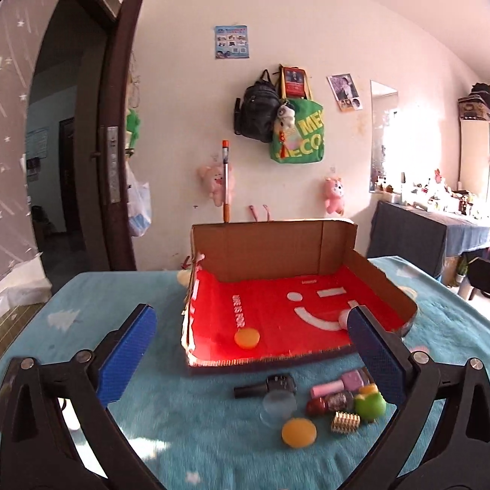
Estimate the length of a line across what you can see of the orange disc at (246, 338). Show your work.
Real size ≈ 3.9 cm
Endpoints: (233, 337), (260, 339)
Apparent size = √((260 − 233)² + (339 − 337)²) = 27 px
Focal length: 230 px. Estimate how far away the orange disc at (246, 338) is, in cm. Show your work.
Depth = focal length × real size ÷ apparent size = 230 × 3.9 ÷ 27 = 33.2 cm
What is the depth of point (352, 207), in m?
1.525
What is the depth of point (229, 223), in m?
0.466
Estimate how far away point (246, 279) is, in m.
0.513
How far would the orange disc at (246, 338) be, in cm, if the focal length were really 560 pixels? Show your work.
Depth = focal length × real size ÷ apparent size = 560 × 3.9 ÷ 27 = 80.9 cm
